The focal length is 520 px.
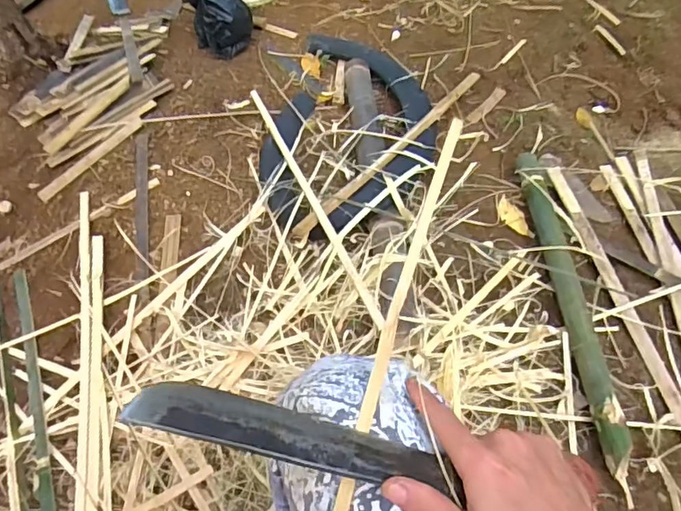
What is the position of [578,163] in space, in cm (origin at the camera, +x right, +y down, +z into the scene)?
(48.3, -18.7, 106.9)

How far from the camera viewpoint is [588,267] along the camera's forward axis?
94.4 cm

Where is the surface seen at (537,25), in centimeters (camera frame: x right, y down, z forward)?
(52.8, -61.8, 141.2)

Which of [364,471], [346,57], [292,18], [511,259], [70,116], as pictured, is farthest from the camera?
[292,18]

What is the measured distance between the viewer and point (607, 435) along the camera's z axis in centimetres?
73.6

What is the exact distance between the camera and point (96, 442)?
2.551ft

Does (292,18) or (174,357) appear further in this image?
(292,18)

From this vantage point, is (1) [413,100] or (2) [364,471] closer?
(2) [364,471]

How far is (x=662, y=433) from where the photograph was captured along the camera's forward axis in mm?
763

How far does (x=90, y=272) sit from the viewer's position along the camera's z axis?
3.025ft

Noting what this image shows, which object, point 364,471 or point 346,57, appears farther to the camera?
point 346,57

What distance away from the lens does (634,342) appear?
0.85 metres

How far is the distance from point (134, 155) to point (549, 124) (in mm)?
901

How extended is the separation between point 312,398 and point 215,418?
0.08 metres

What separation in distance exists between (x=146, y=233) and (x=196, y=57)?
1.823ft

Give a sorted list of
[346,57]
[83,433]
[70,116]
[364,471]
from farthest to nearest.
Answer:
[346,57] → [70,116] → [83,433] → [364,471]

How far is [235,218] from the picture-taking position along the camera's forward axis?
1010mm

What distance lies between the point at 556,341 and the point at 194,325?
59.4cm

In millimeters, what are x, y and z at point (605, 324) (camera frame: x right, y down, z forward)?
(436, 113, 870)

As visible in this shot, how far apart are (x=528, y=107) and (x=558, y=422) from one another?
0.74 metres

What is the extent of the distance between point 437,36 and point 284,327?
0.95 meters

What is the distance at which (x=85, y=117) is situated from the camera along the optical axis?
41.97 inches

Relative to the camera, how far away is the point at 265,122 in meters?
1.13
